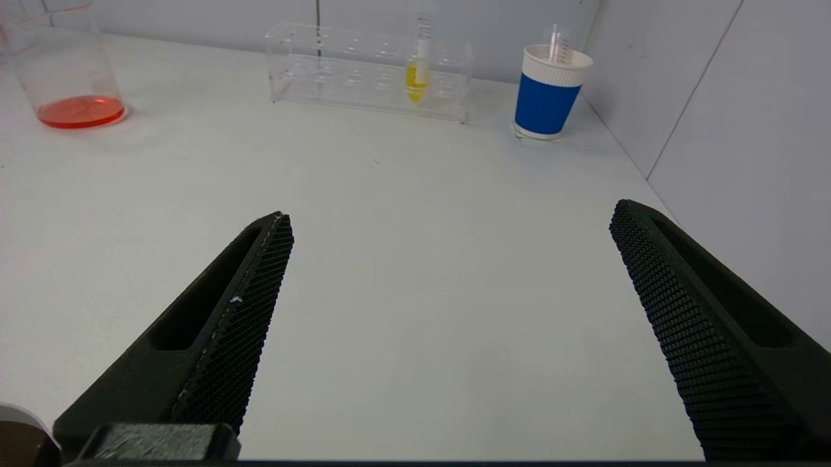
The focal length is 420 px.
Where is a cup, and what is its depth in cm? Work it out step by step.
Position in the image: (552, 80)
Edge pixels: (546, 139), (557, 61)
Apparent size = √((557 - 546)² + (139 - 61)²) = 79 px
Actual size ≈ 9.1 cm
Distance from the camera = focal length · actual size / apparent size = 420 · 9.1 / 79 = 48.4 cm
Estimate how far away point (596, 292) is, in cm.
31.3
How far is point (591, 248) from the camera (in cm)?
35.4
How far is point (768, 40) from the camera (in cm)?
31.8
